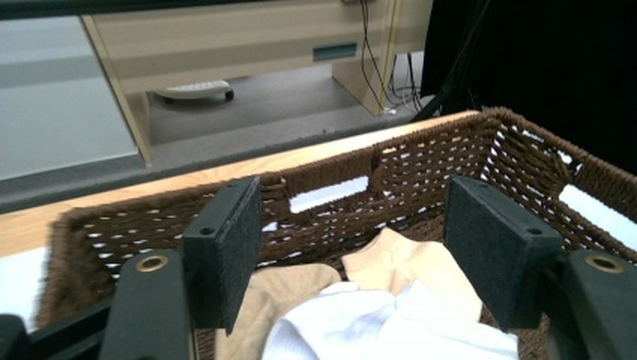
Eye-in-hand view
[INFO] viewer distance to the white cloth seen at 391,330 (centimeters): 22.3
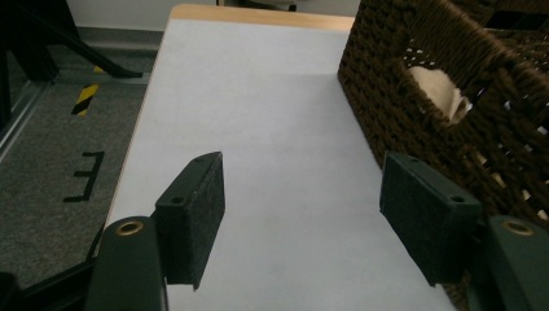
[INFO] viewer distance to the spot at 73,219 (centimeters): 82.9
